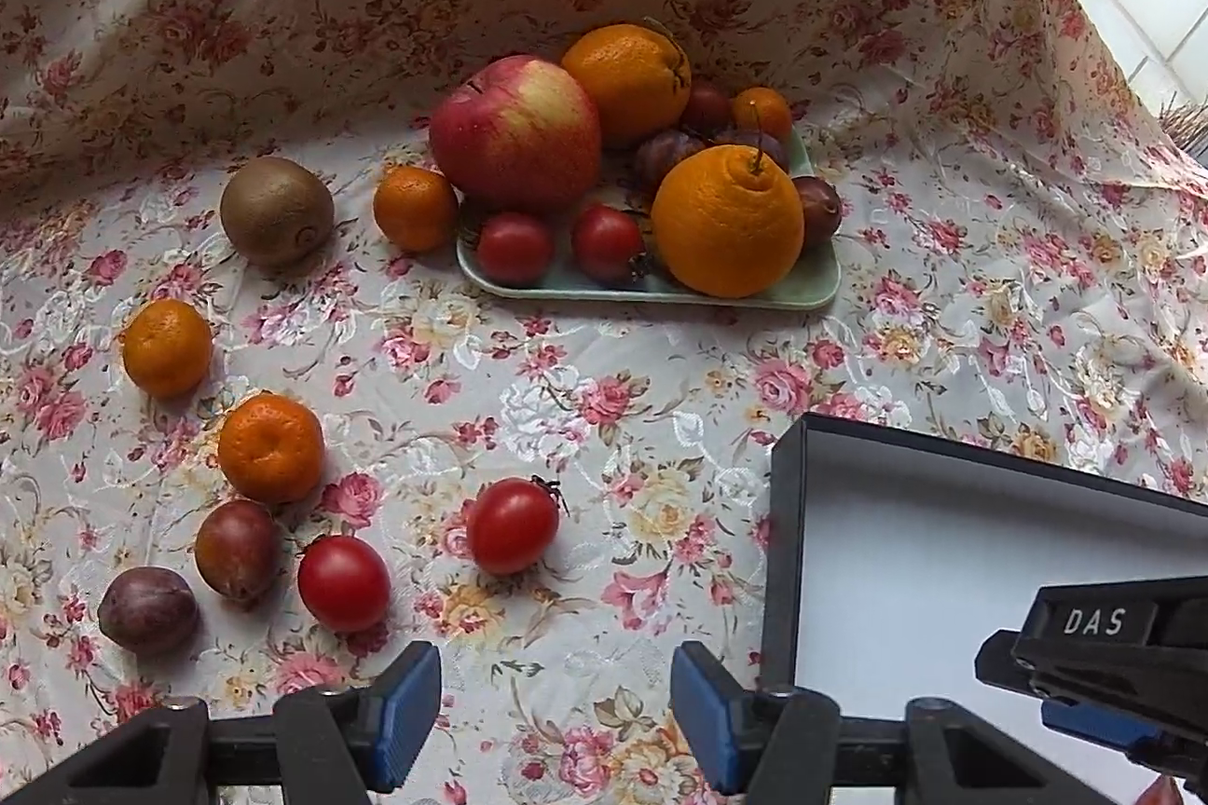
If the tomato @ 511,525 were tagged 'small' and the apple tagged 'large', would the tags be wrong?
no
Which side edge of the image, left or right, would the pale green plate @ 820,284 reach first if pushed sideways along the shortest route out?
right
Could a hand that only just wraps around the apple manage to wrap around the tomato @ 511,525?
yes
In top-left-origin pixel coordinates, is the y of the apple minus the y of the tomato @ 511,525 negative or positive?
negative
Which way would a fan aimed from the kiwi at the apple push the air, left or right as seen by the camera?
right
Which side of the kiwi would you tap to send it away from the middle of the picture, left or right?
right
